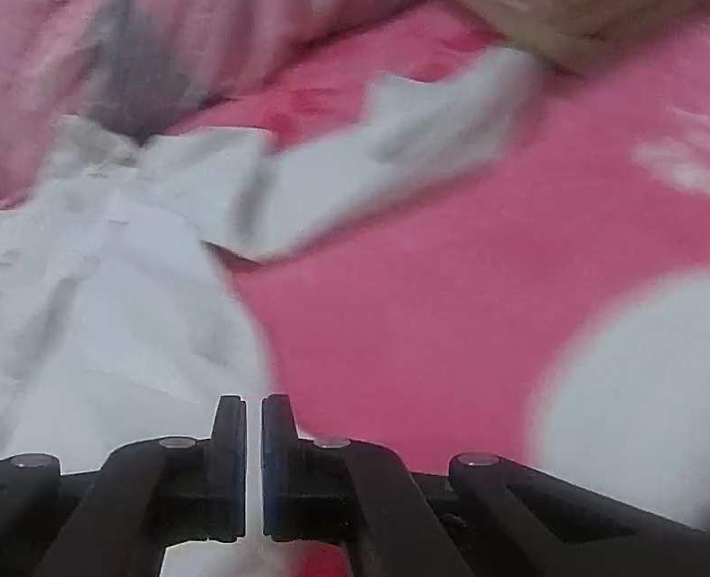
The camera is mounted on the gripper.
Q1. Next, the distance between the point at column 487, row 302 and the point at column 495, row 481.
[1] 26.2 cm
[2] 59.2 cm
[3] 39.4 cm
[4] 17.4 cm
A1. 4

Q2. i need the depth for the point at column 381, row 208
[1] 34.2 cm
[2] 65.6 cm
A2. 1

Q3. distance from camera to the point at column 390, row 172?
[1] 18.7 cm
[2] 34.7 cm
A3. 2

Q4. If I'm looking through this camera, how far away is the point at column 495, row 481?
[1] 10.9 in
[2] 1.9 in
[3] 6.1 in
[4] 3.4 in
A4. 4

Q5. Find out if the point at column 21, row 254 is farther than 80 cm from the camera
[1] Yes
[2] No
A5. 2

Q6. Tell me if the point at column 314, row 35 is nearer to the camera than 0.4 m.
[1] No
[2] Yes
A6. 1

